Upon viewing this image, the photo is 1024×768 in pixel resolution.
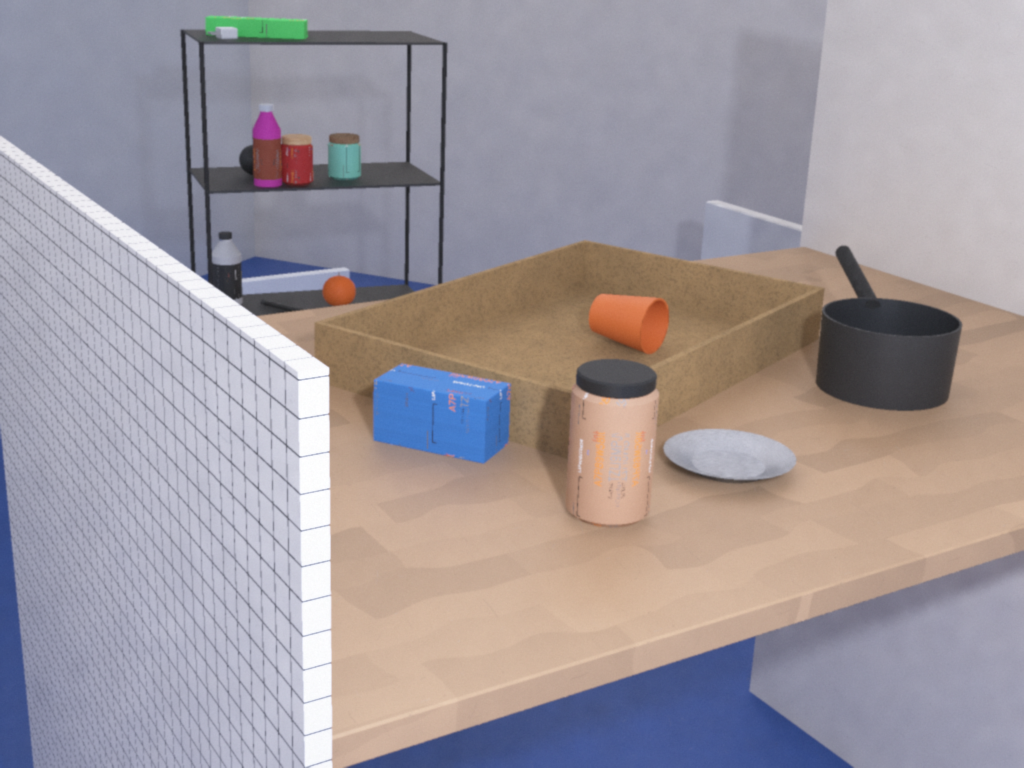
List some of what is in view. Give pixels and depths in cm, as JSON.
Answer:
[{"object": "box", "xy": [442, 412], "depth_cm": 141.2}, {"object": "pot", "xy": [885, 357], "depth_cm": 159.3}]

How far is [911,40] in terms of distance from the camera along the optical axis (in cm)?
213.9

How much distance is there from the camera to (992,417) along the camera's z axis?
1.605 meters

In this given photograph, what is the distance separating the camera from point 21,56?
4.462m

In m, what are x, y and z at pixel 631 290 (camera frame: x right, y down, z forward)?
(0.183, -0.143, 2.035)

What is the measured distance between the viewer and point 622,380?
1235mm

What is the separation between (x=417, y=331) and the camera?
176.7 cm

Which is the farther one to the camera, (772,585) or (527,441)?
(527,441)

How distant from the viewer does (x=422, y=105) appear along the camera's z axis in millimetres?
5374

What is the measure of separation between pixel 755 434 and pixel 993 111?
859 millimetres

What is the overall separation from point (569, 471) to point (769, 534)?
0.201 m

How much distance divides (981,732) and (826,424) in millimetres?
950

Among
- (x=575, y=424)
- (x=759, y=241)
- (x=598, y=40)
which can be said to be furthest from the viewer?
(x=598, y=40)

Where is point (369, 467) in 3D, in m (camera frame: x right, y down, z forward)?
(-0.149, 0.087, 1.390)

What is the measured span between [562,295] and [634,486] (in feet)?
2.647

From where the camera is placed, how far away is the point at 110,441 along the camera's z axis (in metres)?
1.255

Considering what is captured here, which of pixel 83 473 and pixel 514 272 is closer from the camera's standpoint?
pixel 83 473

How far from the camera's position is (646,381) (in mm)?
1237
